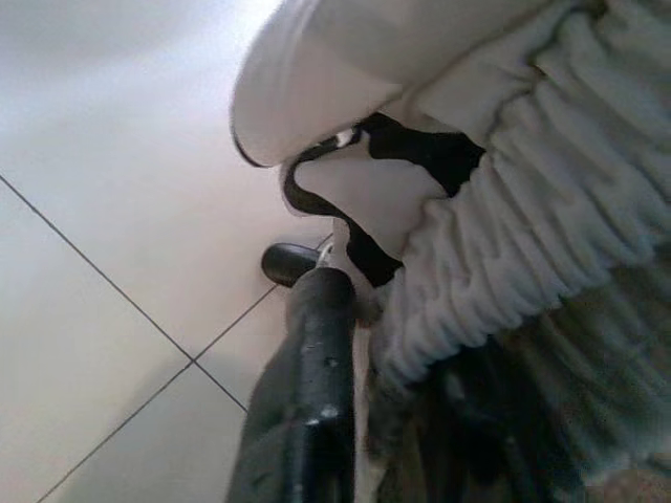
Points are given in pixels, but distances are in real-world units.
(1) From pixel <535, 231>, how far is pixel <402, 274>?
Solution: approx 2.4 cm
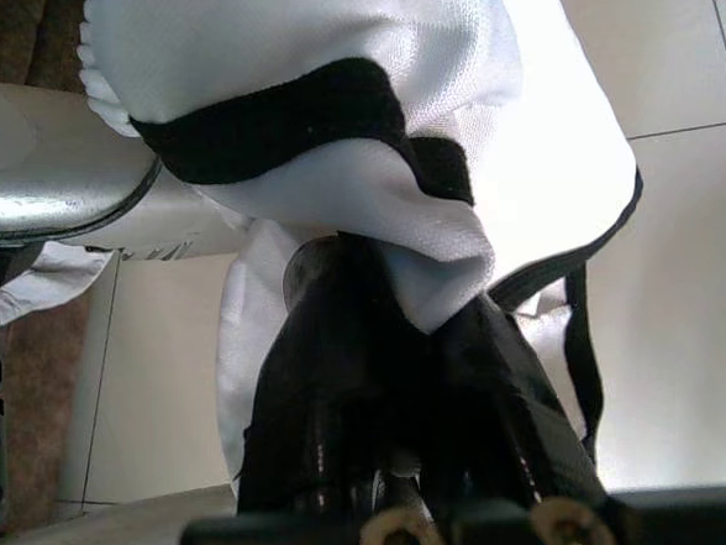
(2) From pixel <142, 182>, how far is pixel <264, 56>?
Solution: approx 22.1 cm
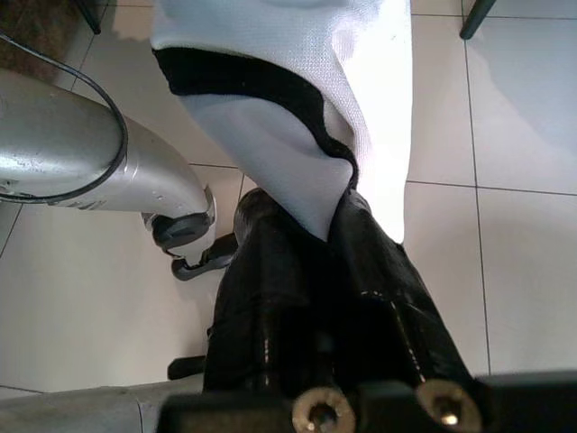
(3) From pixel <9, 115>, how far is pixel <320, 211>?
Solution: approx 26.6 cm
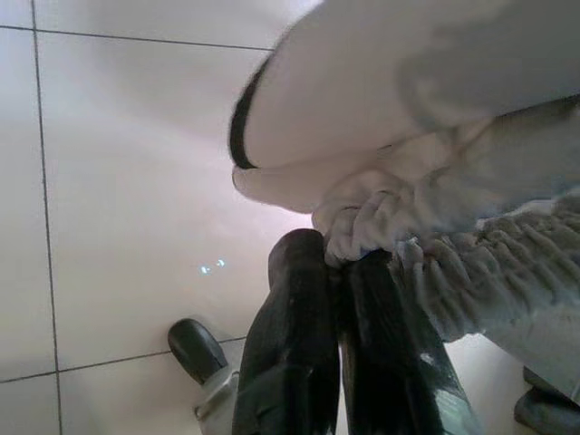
(4) From pixel <54, 177>, how far is pixel <361, 164>?
Solution: approx 65.6 cm
